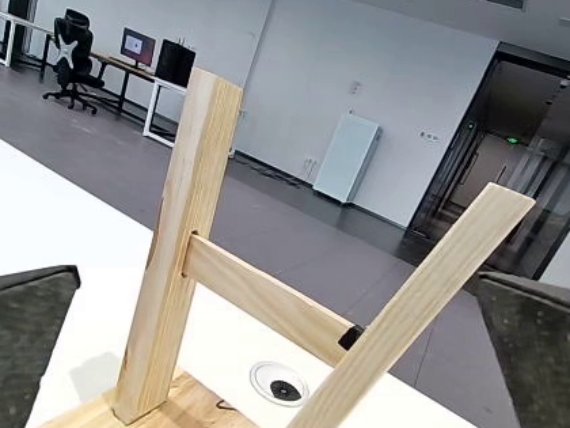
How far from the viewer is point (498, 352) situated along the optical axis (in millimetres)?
86

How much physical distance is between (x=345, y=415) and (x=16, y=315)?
0.165 metres

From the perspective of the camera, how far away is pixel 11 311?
0.228 feet

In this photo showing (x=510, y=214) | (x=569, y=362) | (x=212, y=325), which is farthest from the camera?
(x=212, y=325)

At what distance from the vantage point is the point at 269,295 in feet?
0.735

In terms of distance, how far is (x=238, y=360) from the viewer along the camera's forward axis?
381 mm

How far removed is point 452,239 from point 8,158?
2.326 ft

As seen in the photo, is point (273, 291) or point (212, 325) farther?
point (212, 325)

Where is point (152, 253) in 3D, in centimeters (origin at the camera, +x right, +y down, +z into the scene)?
(-8.0, 2.4, 24.5)

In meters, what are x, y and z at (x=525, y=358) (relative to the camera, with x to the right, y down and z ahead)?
(0.046, 0.027, 0.077)

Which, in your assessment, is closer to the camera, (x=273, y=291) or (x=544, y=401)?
(x=544, y=401)

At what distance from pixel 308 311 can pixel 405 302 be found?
5.3 centimetres

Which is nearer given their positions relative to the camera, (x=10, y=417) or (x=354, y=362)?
(x=10, y=417)

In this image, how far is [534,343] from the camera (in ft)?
0.244

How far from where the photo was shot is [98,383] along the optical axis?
284 millimetres

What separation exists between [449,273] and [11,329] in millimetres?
164

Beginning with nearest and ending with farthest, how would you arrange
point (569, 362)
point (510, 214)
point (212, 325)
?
point (569, 362), point (510, 214), point (212, 325)

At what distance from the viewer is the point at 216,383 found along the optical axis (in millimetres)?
337

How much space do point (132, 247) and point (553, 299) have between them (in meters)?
0.511

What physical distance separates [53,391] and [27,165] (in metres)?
0.516

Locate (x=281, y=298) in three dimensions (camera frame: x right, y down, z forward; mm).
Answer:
(-2, 46, 222)

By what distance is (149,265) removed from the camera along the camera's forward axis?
0.803 ft

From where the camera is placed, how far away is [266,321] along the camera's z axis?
0.223m
